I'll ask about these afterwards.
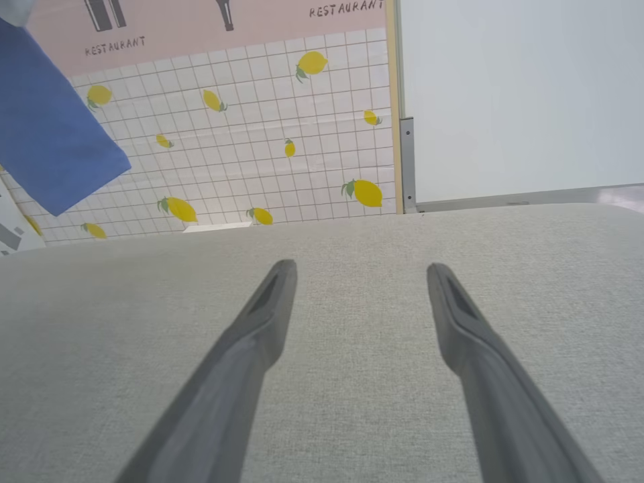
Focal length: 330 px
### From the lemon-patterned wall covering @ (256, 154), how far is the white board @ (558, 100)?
0.884 m

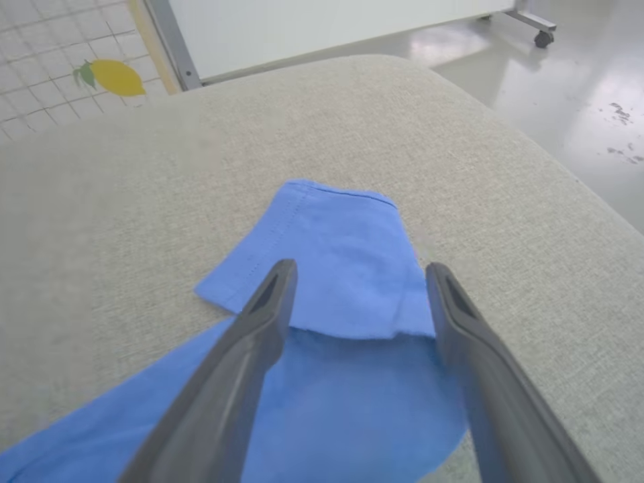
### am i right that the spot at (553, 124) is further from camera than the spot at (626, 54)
no

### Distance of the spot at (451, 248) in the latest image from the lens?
0.193 m

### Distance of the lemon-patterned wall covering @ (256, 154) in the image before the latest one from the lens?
0.953 m

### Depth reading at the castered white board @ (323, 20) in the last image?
0.917 m

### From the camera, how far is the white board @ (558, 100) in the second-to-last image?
0.897 m

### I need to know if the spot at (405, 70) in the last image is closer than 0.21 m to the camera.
no

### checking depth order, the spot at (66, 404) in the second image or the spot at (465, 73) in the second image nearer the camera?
the spot at (66, 404) in the second image

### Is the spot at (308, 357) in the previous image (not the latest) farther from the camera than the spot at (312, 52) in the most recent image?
no

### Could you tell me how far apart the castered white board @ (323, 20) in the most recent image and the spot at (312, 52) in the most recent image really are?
0.089 m

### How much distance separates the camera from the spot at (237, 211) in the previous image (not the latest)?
1.057 m

